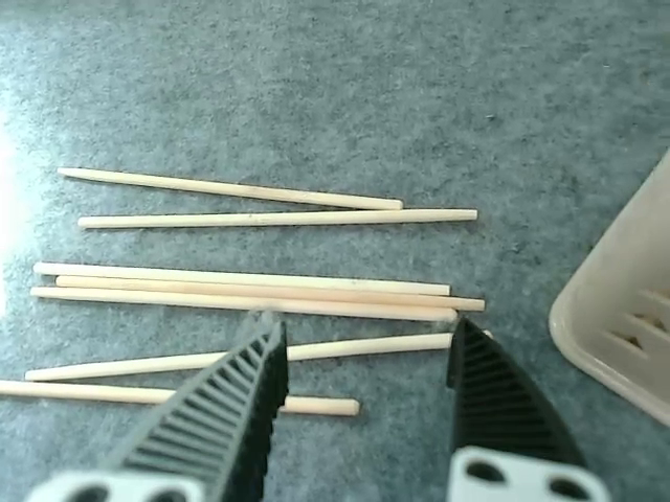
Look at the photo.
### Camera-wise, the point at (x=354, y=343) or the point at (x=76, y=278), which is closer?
point at (x=354, y=343)

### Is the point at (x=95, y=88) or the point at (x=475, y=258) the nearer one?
point at (x=475, y=258)

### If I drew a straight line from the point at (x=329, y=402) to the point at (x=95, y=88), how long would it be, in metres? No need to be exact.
0.24

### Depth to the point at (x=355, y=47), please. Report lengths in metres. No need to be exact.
0.27

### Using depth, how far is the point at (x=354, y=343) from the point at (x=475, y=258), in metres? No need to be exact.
0.06

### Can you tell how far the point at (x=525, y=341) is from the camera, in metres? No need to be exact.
0.17

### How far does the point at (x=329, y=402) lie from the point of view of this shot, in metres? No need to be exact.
0.17

